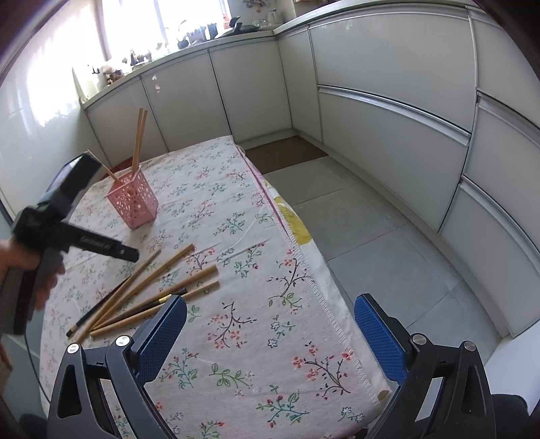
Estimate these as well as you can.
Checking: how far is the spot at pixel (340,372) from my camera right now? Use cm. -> 14.6cm
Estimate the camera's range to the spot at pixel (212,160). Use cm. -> 50.5cm
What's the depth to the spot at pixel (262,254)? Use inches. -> 10.3in
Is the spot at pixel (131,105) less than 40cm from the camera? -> no
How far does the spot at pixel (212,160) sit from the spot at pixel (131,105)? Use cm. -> 87.9cm
